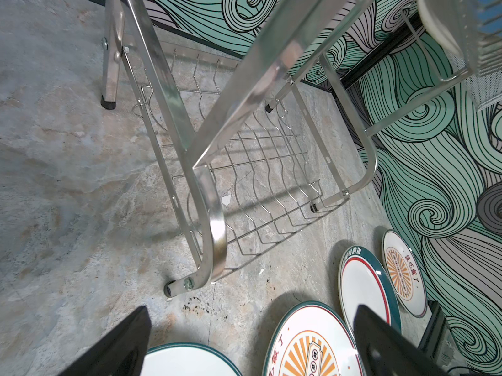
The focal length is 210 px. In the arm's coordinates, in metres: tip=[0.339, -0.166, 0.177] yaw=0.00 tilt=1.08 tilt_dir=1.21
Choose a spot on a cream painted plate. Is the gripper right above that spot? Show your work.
Cream painted plate: at (184, 358)
Going straight down, the gripper lands at: (159, 317)
Gap right in the picture ≈ 0.025 m
Gap up in the picture ≈ -0.032 m
Picture right, in the arm's axes = (cos(yaw), sin(yaw)) = (cos(0.00), sin(0.00)) = (1.000, 0.000)
Picture up, in the arm's axes = (-sin(yaw), cos(yaw)) = (0.000, 1.000)
Move = gap right × picture right + gap up × picture up = 0.025 × (1.000, 0.000) + (-0.032) × (0.000, 1.000) = (0.025, -0.032) m
Target = tip + move = (0.339, -0.166) + (0.025, -0.032) = (0.364, -0.198) m
Distance to move = √(0.025² + (-0.032)²) = 0.041 m
Lined up (within 0.02 m)? 0.041 ≥ 0.02, so no
